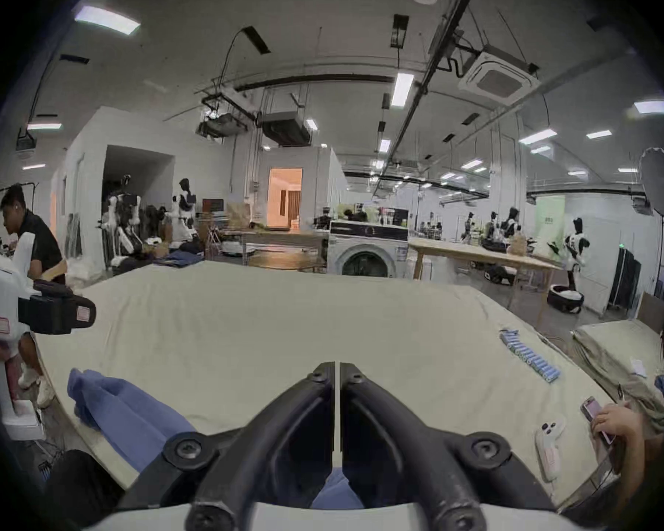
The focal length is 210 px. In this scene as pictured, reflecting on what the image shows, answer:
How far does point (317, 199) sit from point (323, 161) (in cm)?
121.9

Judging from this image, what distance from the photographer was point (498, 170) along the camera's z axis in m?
4.657

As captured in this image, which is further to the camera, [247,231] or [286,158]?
[286,158]

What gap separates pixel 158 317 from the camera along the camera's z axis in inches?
19.11

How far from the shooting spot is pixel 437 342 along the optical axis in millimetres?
508

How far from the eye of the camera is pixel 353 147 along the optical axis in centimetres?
816.5

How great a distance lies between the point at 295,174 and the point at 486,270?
6.111m

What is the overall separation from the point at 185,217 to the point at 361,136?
7846 millimetres

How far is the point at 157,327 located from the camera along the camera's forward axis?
43.9 cm

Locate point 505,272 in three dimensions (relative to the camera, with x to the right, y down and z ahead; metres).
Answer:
(3.310, 0.100, 3.099)

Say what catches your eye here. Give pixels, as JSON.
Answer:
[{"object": "white remote", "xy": [548, 449]}, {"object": "shirt", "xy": [123, 403]}]

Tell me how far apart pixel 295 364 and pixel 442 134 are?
10.208 meters

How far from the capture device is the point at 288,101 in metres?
5.969

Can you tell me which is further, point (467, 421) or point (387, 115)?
point (387, 115)

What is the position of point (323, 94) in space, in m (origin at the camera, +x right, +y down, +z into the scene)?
(-0.318, -5.837, 5.604)

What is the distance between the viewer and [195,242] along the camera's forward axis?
134.09 inches

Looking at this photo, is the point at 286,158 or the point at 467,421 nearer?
the point at 467,421

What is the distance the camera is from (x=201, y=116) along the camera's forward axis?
4.296 m
